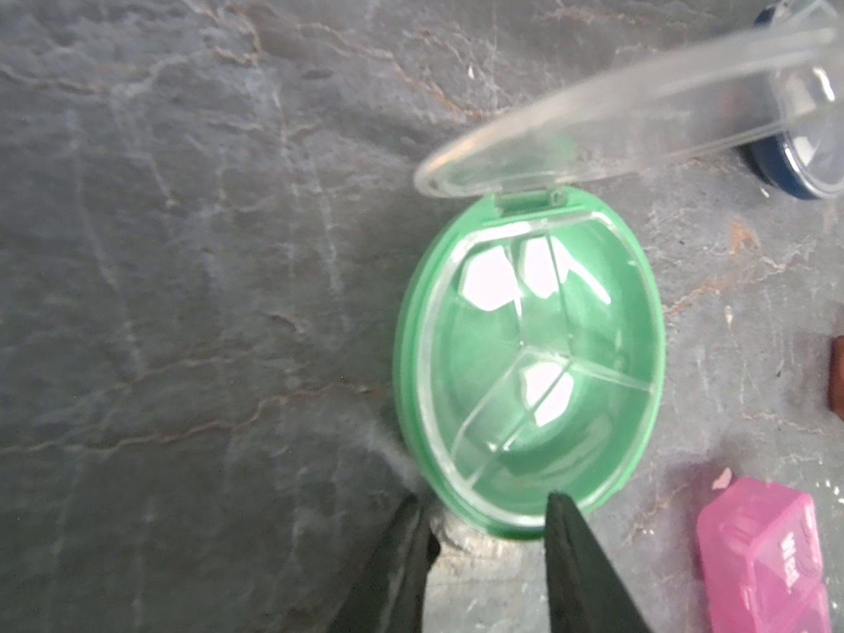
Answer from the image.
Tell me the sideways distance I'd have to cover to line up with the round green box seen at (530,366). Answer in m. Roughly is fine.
0.01 to the right
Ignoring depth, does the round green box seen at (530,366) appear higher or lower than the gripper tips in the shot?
higher
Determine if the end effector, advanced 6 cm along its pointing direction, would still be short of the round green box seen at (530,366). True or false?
false
